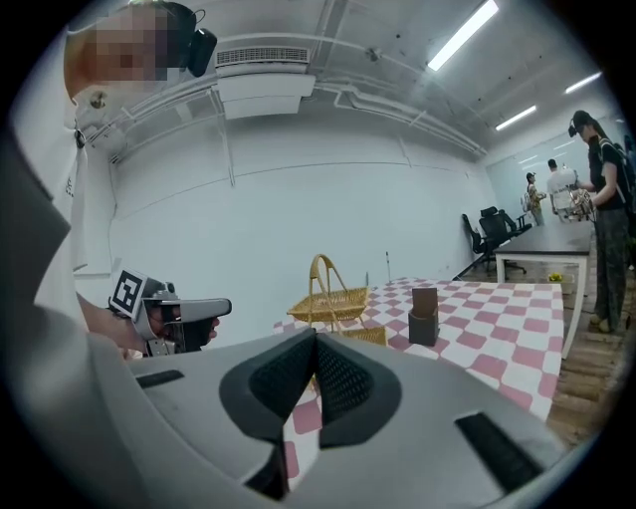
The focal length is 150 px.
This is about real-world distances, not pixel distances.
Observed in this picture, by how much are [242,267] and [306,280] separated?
63.4 cm

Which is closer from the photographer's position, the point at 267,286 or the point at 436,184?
the point at 267,286

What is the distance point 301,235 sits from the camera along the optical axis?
1501mm

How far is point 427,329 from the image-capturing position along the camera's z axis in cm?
34.9

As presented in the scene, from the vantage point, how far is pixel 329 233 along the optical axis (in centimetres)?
157.8

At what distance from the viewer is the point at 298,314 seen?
0.342m

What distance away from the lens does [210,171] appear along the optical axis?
1.304 m

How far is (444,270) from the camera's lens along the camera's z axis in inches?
79.27

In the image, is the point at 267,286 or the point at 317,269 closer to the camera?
the point at 317,269

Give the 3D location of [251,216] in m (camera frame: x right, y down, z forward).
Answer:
(-0.661, -0.375, 1.394)

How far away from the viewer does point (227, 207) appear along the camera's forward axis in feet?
4.393

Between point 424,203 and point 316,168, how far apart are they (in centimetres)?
174.8

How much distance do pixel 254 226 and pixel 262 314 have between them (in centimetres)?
86.2

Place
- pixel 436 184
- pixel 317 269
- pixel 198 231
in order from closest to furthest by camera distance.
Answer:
pixel 317 269 → pixel 198 231 → pixel 436 184

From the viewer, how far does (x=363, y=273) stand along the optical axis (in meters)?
1.653

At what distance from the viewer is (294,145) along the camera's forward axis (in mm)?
1551

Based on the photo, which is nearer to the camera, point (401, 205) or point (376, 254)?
point (376, 254)

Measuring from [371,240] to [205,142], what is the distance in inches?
91.86

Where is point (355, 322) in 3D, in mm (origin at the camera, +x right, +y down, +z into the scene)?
(173, 311, 645)

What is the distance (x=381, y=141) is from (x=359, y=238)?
1.666 meters

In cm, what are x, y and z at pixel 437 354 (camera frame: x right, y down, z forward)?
(32.2, 27.0, 29.8)

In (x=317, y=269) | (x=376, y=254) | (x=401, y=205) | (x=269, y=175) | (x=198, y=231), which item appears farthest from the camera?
(x=401, y=205)

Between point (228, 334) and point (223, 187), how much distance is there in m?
1.497
